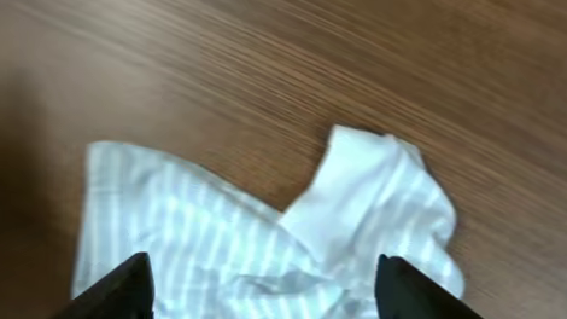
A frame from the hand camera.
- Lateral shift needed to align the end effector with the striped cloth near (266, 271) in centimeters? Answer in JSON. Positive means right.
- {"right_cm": -0.5}
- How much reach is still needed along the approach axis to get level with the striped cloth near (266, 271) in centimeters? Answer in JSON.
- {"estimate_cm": 8.8}
